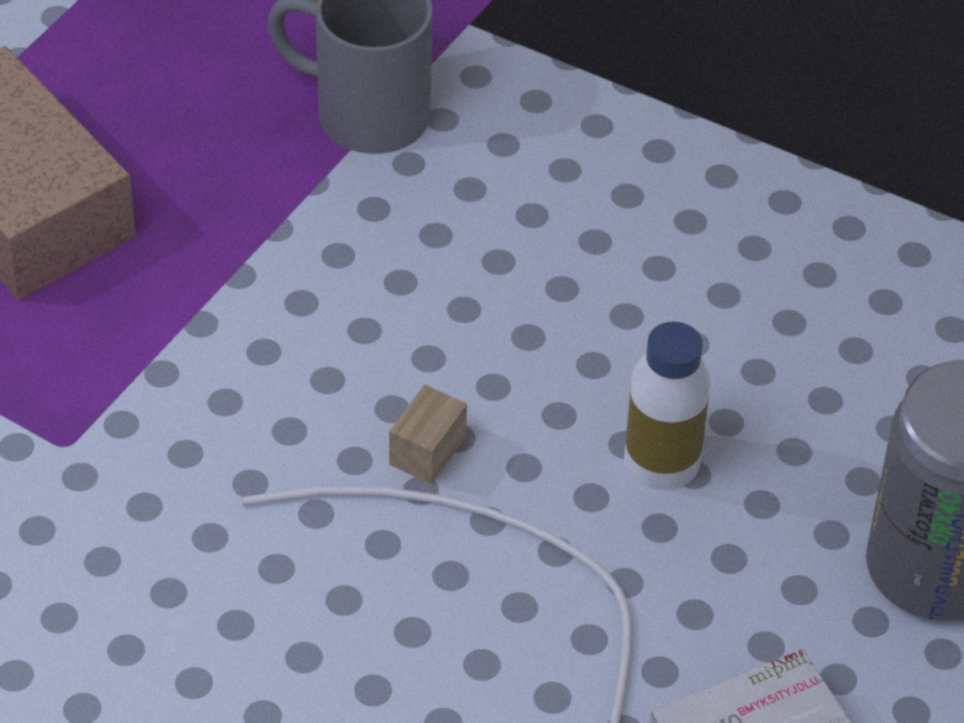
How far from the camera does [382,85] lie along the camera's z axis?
1.855m

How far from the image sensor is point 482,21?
2463 mm

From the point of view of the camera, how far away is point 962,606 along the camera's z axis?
5.488 ft

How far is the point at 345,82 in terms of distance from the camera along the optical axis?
1.858 metres

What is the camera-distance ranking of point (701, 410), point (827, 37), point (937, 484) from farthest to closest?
point (827, 37), point (701, 410), point (937, 484)

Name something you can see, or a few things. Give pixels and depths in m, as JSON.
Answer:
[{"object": "bottle", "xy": [667, 408], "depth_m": 1.685}, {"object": "mug", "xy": [365, 68], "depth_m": 1.843}]

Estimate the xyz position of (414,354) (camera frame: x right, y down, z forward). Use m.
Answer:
(-0.040, -0.004, 1.800)

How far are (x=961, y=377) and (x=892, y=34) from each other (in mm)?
679

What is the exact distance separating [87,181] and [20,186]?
3.9 centimetres

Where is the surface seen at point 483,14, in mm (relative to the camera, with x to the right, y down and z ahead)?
(1, -276, 2457)

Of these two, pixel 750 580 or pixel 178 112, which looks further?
pixel 178 112

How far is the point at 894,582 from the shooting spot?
167.5 centimetres

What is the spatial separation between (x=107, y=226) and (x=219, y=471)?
7.12 inches

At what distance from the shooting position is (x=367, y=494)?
173.2 cm

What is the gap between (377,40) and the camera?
1.918m

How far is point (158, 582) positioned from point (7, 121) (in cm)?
31.6

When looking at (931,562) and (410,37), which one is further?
(410,37)

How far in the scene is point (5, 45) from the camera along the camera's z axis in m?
1.875
